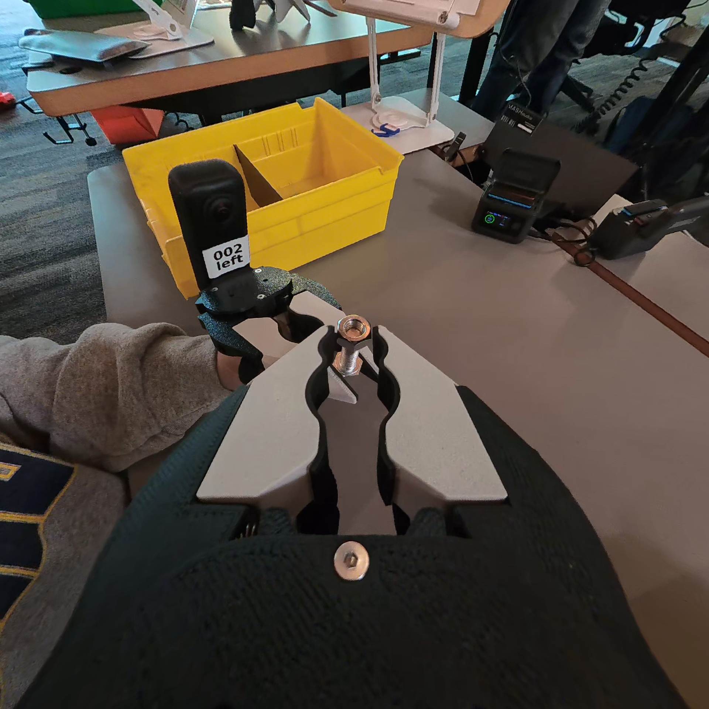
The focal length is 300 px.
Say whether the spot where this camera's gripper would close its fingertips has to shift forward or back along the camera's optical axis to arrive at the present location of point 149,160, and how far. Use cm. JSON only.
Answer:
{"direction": "forward", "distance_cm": 23.4}

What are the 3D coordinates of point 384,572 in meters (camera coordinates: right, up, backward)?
(0.005, -0.036, -0.049)

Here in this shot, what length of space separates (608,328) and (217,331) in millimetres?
419

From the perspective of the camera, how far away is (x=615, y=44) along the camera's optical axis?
1.621 metres

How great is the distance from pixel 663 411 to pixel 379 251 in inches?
14.29

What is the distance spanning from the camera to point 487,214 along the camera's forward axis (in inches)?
16.19

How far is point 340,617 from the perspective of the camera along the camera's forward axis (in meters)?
0.044

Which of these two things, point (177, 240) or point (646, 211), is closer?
point (177, 240)

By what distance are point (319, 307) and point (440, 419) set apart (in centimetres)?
15.6

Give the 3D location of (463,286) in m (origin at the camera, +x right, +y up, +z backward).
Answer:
(0.141, 0.089, -0.386)

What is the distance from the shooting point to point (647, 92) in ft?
7.360

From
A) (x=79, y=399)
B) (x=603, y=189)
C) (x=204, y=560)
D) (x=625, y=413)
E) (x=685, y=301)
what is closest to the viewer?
(x=204, y=560)

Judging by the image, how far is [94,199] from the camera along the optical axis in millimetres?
494

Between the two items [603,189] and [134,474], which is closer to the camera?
[134,474]

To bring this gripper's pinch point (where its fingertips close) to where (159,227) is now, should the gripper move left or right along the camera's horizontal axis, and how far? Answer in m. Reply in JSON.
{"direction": "left", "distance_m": 0.251}

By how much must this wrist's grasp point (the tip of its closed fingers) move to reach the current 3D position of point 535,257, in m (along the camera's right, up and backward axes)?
(0.251, 0.121, -0.259)

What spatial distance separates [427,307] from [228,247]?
0.235m

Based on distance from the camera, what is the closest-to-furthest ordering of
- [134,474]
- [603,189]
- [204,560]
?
[204,560]
[134,474]
[603,189]

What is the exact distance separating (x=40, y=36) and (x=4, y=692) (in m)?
0.895

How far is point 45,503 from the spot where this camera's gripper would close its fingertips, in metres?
0.251

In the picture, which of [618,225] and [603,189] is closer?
[618,225]

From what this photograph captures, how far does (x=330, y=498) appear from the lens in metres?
0.261

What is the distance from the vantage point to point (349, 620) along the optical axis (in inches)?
1.72

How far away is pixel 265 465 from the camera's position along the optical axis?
2.78 inches

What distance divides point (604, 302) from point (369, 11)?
591 millimetres

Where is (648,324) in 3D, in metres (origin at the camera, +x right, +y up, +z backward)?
(0.347, 0.036, -0.351)

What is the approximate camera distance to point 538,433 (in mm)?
287
